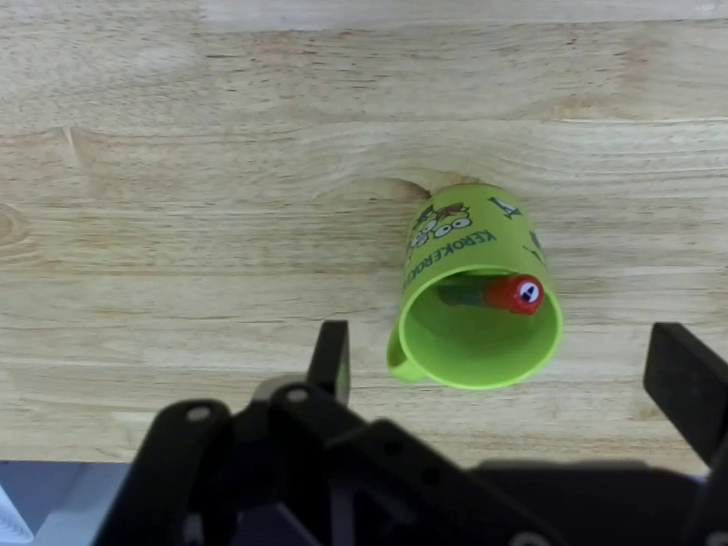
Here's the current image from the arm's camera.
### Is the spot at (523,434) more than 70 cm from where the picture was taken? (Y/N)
N

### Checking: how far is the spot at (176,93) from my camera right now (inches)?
About 13.3 in.

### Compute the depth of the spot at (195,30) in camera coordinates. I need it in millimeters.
It's roughly 316 mm from the lens.

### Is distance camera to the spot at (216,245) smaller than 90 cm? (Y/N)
Y

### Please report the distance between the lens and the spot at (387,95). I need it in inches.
Roughly 12.7 in.

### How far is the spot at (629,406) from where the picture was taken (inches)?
It's roughly 17.3 in from the lens.

